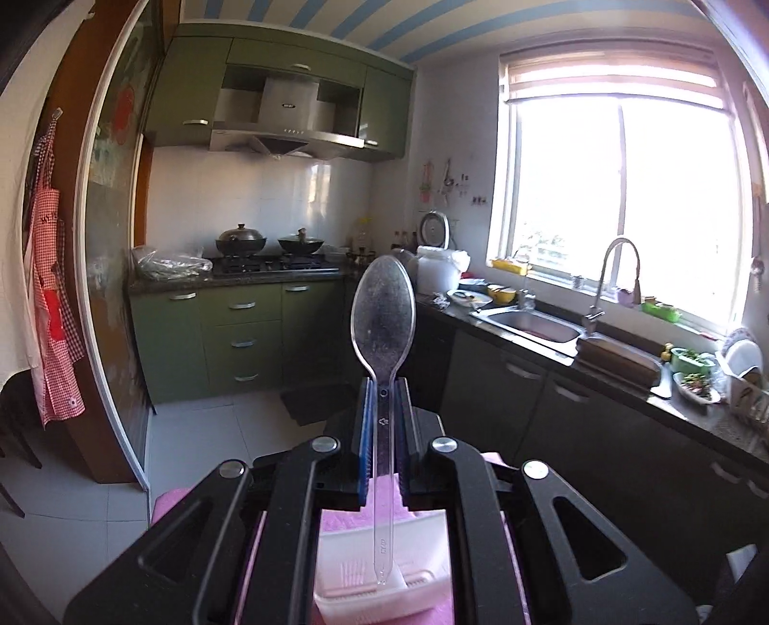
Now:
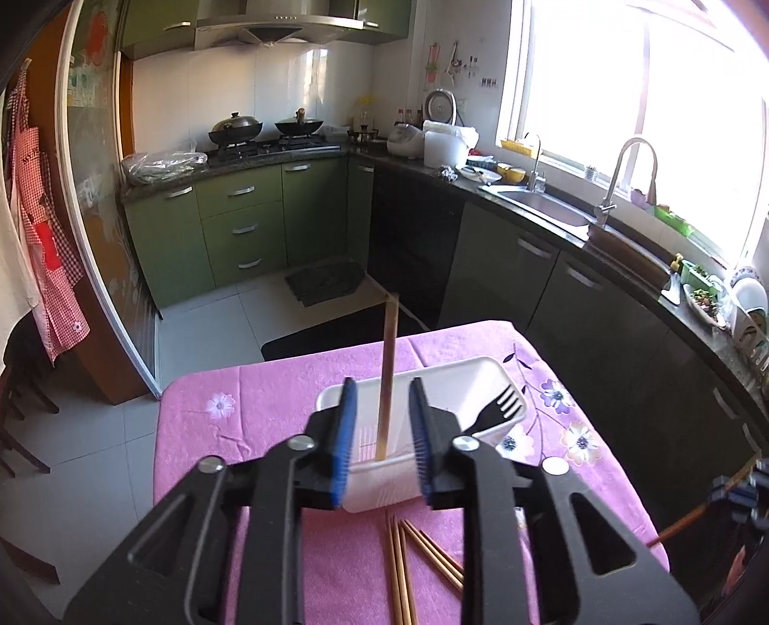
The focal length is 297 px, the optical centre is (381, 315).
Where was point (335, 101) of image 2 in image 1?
[336, 220]
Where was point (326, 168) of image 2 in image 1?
[324, 291]
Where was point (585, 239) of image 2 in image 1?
[573, 355]
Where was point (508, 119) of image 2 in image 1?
[498, 238]
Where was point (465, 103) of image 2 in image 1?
[457, 223]
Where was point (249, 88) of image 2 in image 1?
[256, 199]
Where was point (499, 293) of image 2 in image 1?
[490, 417]
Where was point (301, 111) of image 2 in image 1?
[302, 231]
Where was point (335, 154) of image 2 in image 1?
[333, 276]
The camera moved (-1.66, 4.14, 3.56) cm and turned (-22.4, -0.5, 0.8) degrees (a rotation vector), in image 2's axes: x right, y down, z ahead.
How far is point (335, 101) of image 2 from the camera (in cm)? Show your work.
Match in image 1: (336, 220)
Lens distortion: too large to triangulate
Estimated depth ≈ 172.8 cm
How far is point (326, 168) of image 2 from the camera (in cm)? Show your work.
Match in image 1: (324, 291)
Lens distortion: too large to triangulate
Estimated depth ≈ 150.4 cm
